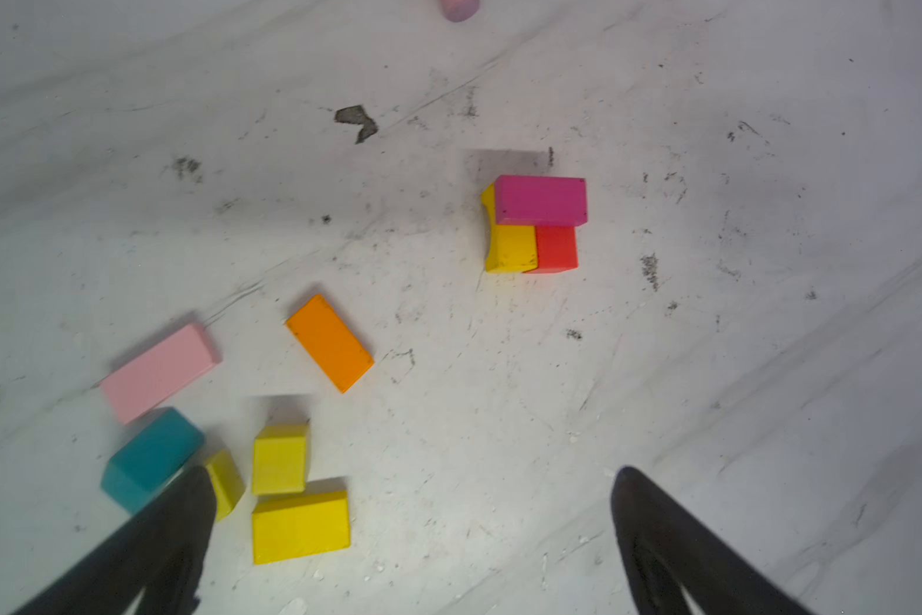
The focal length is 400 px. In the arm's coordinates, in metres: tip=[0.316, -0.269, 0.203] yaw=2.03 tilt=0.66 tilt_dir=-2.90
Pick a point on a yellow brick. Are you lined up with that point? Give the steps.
Yellow brick: pixel (300, 527)
Going straight down, the gripper lands at: (368, 395)
Offset right in the image ≈ -0.041 m
Offset up in the image ≈ -0.071 m
Image right, in the arm's axes = (cos(yaw), sin(yaw)) = (cos(2.03), sin(2.03)) = (-0.443, 0.896)
Image up, in the arm's axes = (-sin(yaw), cos(yaw)) = (-0.896, -0.443)
Move = offset right · image right + offset up · image up = -0.041 · (-0.443, 0.896) + (-0.071) · (-0.896, -0.443) = (0.082, -0.005) m
New position = tip + move = (0.316, -0.269) + (0.082, -0.005) = (0.398, -0.274) m
Distance to move = √(0.082² + (-0.005)²) = 0.082 m
Lined up (within 0.02 m)? 0.082 ≥ 0.02, so no
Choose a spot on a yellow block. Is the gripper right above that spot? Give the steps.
Yellow block: pixel (511, 247)
Going straight down, the gripper lands at: (368, 395)
Offset right in the image ≈ 0.094 m
Offset up in the image ≈ 0.093 m
Image right, in the arm's axes = (cos(yaw), sin(yaw)) = (cos(2.03), sin(2.03)) = (-0.443, 0.896)
Image up, in the arm's axes = (-sin(yaw), cos(yaw)) = (-0.896, -0.443)
Move = offset right · image right + offset up · image up = 0.094 · (-0.443, 0.896) + 0.093 · (-0.896, -0.443) = (-0.125, 0.043) m
New position = tip + move = (0.316, -0.269) + (-0.125, 0.043) = (0.191, -0.226) m
Distance to move = √((-0.125)² + 0.043²) = 0.132 m
Lined up (within 0.02 m)? 0.132 ≥ 0.02, so no
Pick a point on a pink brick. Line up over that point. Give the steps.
Pink brick: pixel (161, 371)
Going straight down, the gripper lands at: (368, 395)
Offset right in the image ≈ -0.126 m
Offset up in the image ≈ 0.018 m
Image right, in the arm's axes = (cos(yaw), sin(yaw)) = (cos(2.03), sin(2.03)) = (-0.443, 0.896)
Image up, in the arm's axes = (-sin(yaw), cos(yaw)) = (-0.896, -0.443)
Move = offset right · image right + offset up · image up = -0.126 · (-0.443, 0.896) + 0.018 · (-0.896, -0.443) = (0.040, -0.121) m
New position = tip + move = (0.316, -0.269) + (0.040, -0.121) = (0.356, -0.390) m
Distance to move = √(0.040² + (-0.121)²) = 0.127 m
Lined up before moving (within 0.02 m)? 0.127 ≥ 0.02, so no
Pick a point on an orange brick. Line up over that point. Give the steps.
Orange brick: pixel (330, 343)
Going straight down, the gripper lands at: (368, 395)
Offset right in the image ≈ -0.026 m
Offset up in the image ≈ 0.033 m
Image right, in the arm's axes = (cos(yaw), sin(yaw)) = (cos(2.03), sin(2.03)) = (-0.443, 0.896)
Image up, in the arm's axes = (-sin(yaw), cos(yaw)) = (-0.896, -0.443)
Move = offset right · image right + offset up · image up = -0.026 · (-0.443, 0.896) + 0.033 · (-0.896, -0.443) = (-0.018, -0.038) m
New position = tip + move = (0.316, -0.269) + (-0.018, -0.038) = (0.298, -0.307) m
Distance to move = √((-0.018)² + (-0.038)²) = 0.042 m
Lined up before moving (within 0.02 m)? 0.042 ≥ 0.02, so no
